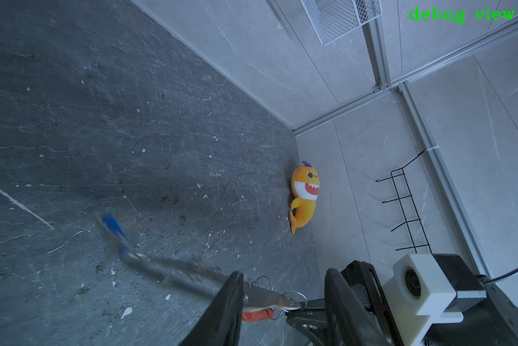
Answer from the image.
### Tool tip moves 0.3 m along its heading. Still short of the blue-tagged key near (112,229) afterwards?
No.

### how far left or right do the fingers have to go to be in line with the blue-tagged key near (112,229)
Left: 0.229 m.

